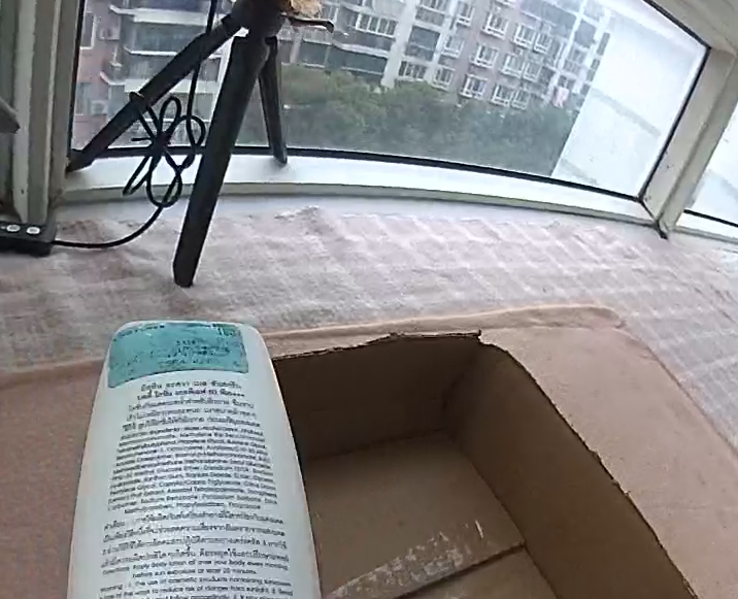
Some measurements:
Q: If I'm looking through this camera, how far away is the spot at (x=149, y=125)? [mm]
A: 392
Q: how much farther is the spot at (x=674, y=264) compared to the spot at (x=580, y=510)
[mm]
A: 555
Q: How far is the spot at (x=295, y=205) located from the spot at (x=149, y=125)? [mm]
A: 154
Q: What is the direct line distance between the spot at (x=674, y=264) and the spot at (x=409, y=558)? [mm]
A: 728
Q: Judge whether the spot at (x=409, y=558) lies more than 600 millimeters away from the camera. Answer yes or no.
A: no
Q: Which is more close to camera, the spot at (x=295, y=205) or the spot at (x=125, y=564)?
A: spot at (x=125, y=564)
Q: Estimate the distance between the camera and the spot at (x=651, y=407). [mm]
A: 465
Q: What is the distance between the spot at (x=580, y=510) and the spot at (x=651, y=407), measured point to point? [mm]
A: 228
